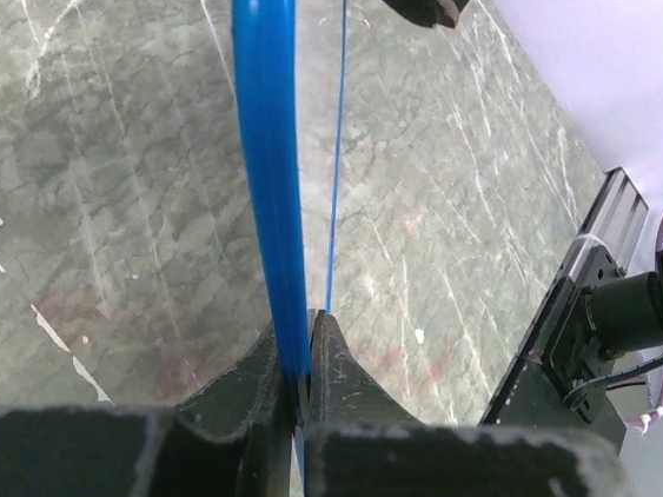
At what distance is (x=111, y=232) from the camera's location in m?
0.237

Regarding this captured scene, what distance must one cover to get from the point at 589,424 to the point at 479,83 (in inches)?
13.06

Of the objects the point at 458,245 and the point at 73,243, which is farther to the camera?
the point at 458,245

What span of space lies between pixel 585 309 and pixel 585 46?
0.336 metres

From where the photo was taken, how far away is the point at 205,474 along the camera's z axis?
0.044 m

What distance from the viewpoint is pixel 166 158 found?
26.9 cm

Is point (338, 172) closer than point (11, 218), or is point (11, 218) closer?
point (11, 218)

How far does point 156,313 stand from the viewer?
23.6 centimetres

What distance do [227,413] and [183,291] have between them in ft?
0.596

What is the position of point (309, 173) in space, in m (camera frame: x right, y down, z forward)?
(-0.014, -0.048, 0.328)

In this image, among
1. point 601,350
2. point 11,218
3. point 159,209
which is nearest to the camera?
point 11,218

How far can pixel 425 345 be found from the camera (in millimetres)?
335

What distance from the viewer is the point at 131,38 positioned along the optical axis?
284 mm

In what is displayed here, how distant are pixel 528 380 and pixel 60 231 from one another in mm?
332

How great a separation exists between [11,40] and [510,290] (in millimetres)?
371

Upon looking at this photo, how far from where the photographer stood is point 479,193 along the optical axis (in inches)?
17.35

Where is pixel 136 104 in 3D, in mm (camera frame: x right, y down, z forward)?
(-104, -76, 270)

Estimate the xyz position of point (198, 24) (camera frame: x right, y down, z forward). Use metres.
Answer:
(-0.082, -0.138, 0.316)

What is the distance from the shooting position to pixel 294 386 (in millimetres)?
90

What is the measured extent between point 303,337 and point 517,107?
0.523 m

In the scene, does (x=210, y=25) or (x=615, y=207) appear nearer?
(x=210, y=25)

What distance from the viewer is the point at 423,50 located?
47.0 cm

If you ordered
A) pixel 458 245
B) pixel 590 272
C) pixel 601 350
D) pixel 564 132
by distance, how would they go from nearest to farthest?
pixel 458 245
pixel 601 350
pixel 590 272
pixel 564 132
